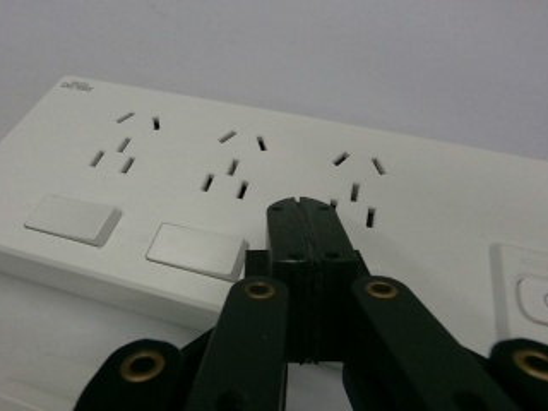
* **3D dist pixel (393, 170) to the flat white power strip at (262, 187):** 0.047 meters.
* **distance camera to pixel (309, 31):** 0.232 meters.
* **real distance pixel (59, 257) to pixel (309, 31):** 0.193 meters.
